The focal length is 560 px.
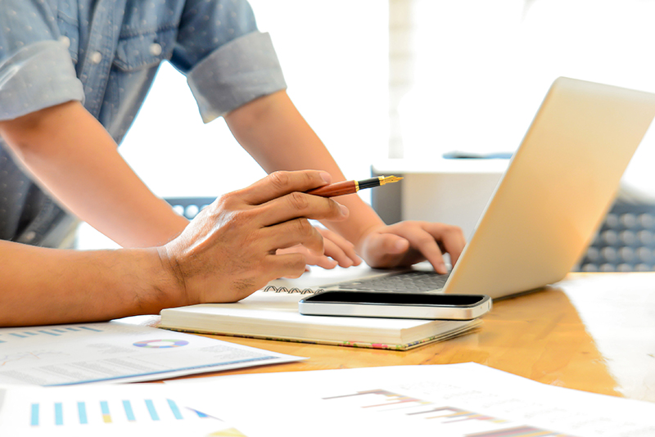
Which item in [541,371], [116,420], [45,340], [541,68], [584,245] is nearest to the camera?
[116,420]

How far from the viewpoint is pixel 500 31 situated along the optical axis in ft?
6.81

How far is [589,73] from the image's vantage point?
195cm

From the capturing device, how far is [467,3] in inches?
83.5

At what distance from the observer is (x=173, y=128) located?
2.33m

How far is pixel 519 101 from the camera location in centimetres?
203

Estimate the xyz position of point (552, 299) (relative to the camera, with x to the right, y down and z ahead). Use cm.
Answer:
(28, 10, 69)

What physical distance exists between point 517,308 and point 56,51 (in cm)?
64

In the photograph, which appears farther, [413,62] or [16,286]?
[413,62]

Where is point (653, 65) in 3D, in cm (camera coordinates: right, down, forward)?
(109, -51, 187)

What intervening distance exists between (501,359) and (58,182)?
1.92 feet

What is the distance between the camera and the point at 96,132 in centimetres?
71

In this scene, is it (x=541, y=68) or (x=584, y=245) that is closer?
(x=584, y=245)

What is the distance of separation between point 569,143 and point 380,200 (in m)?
1.38

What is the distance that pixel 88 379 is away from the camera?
0.33 meters

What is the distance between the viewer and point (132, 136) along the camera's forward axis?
91.7 inches

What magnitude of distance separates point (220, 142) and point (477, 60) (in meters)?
1.06

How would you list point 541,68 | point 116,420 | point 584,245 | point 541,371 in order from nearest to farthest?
point 116,420
point 541,371
point 584,245
point 541,68

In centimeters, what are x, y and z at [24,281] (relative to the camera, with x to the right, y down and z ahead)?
(-27, 6, 51)

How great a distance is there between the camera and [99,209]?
2.39 feet

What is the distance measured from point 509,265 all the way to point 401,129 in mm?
1604

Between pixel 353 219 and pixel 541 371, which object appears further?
pixel 353 219

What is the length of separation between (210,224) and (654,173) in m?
1.75
